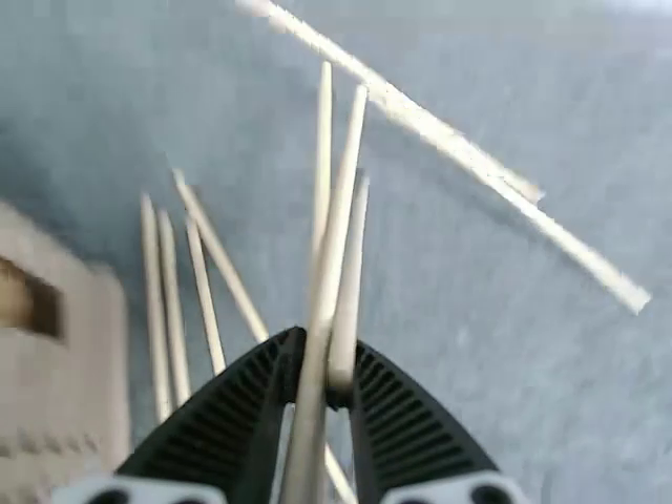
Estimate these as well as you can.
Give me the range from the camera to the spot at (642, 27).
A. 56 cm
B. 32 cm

B. 32 cm

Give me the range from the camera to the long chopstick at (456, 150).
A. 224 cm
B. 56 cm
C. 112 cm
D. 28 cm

D. 28 cm

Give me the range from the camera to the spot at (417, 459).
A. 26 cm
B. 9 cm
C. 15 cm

B. 9 cm

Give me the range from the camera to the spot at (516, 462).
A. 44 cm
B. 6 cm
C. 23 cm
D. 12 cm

C. 23 cm

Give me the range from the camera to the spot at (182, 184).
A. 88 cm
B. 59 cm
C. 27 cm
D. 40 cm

C. 27 cm

